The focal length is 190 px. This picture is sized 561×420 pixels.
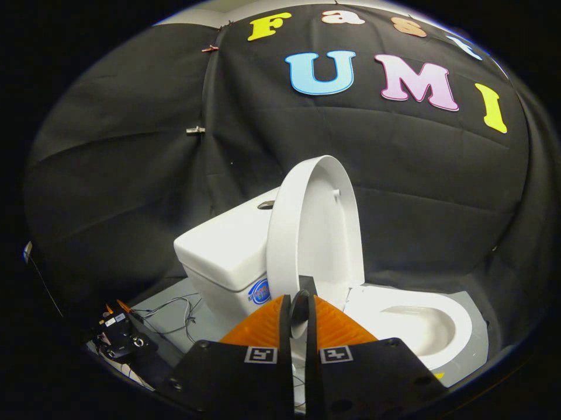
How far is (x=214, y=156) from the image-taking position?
96.2 cm

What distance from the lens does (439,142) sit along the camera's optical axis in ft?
1.663

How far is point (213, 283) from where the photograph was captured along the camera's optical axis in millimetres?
178

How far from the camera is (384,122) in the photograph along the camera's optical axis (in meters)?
0.587

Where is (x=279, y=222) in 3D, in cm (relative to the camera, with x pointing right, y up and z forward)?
(-0.1, -1.1, 15.2)

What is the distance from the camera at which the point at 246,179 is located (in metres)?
0.970

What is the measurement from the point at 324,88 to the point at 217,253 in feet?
2.698

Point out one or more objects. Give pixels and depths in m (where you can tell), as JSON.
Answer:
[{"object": "glossy white plastic toilet lid", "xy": [315, 227]}, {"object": "grey floor", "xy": [470, 309]}, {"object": "black cloth wall", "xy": [435, 175], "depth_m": 0.561}, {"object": "white ceramic tank", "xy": [225, 250], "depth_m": 0.179}]

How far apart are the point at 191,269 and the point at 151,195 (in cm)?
82.1

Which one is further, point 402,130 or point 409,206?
point 409,206

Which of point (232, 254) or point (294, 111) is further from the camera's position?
point (294, 111)

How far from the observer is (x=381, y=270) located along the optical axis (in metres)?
0.829

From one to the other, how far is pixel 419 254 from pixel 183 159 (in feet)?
4.243

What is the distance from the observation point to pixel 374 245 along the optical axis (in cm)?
80.0

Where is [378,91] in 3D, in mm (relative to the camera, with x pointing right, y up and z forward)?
(370, 555, 550)

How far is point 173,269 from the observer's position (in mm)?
965

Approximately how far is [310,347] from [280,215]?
11.2 cm

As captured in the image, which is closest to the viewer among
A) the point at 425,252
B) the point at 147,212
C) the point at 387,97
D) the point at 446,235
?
the point at 387,97
